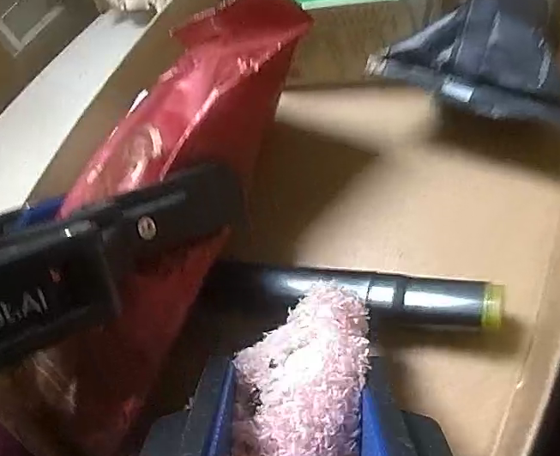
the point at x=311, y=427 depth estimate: 11.3 centimeters
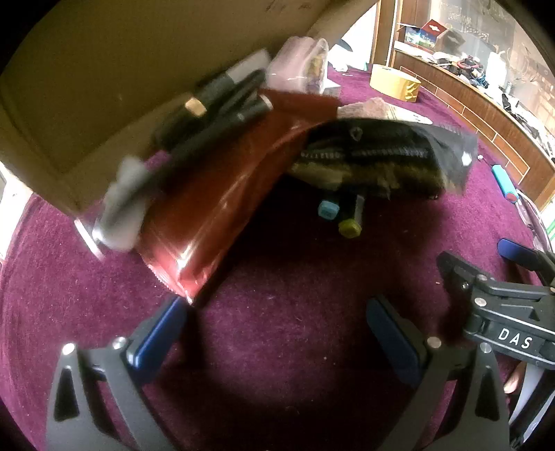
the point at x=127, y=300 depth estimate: 10.8 centimeters
